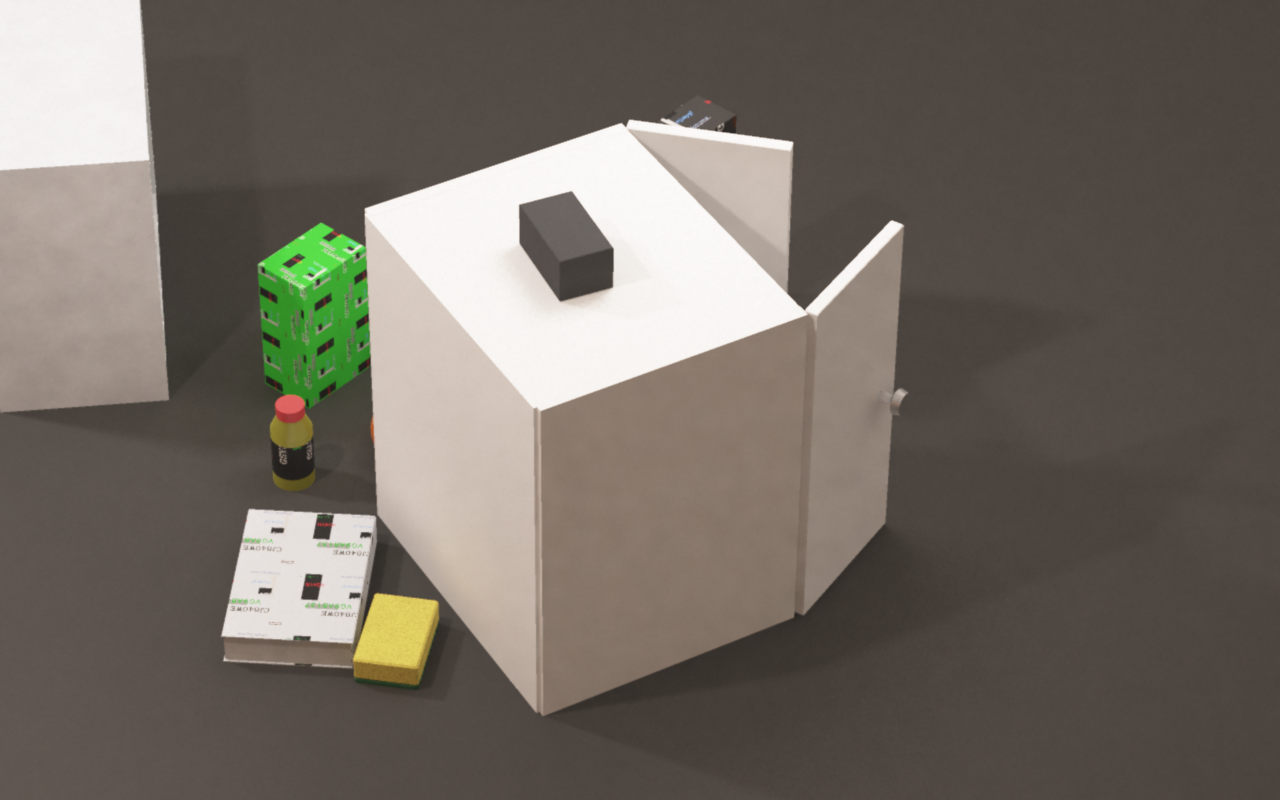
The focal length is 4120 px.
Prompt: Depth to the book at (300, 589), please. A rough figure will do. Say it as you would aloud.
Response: Four hundred fourteen centimetres

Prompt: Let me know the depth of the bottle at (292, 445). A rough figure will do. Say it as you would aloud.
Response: Four hundred twenty-seven centimetres

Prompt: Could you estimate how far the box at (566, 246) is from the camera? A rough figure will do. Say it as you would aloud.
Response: Three hundred ninety-two centimetres

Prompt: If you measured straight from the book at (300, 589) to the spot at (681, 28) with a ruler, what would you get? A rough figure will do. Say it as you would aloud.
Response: One hundred twelve centimetres

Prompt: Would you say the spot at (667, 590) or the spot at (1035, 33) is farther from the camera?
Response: The spot at (1035, 33)

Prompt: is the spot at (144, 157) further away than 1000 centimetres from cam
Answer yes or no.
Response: No

